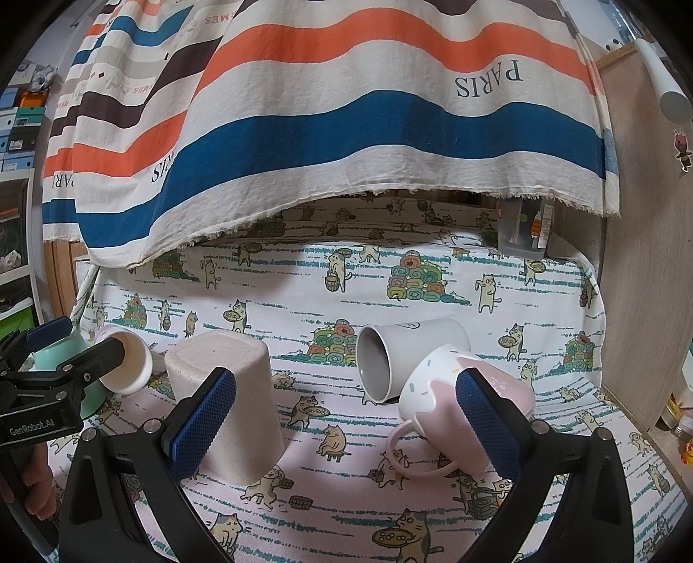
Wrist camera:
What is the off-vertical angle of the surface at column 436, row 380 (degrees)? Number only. 46
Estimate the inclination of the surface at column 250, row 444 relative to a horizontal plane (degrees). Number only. 89
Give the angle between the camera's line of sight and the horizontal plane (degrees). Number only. 13
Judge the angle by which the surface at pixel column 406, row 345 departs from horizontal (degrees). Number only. 38
